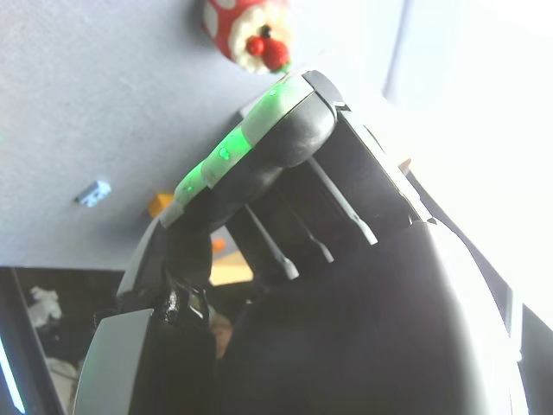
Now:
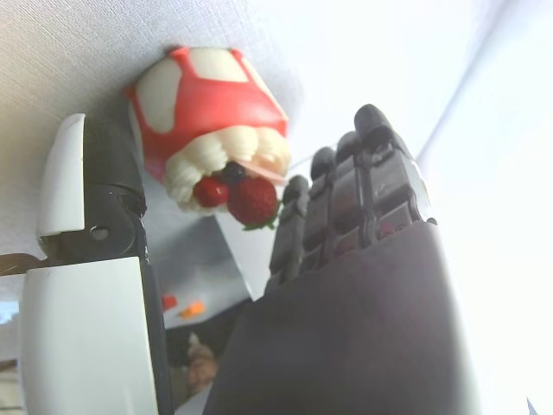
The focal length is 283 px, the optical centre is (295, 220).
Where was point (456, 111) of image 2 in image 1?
[406, 32]
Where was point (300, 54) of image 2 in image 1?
out of view
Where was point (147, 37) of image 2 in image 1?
out of view
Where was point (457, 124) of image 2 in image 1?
[409, 42]
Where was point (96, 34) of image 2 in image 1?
out of view
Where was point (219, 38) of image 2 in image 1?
out of view
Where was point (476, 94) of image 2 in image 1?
[417, 14]
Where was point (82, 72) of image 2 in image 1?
out of view
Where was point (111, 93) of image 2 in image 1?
out of view
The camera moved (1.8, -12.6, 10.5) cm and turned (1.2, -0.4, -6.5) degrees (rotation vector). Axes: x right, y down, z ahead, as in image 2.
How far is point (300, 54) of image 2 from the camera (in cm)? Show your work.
Match in image 1: out of view, so can't triangulate
Depth by eye: about 14.6 cm
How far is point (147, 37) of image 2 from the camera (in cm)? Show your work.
Match in image 1: out of view, so can't triangulate
Depth by eye: about 10.4 cm
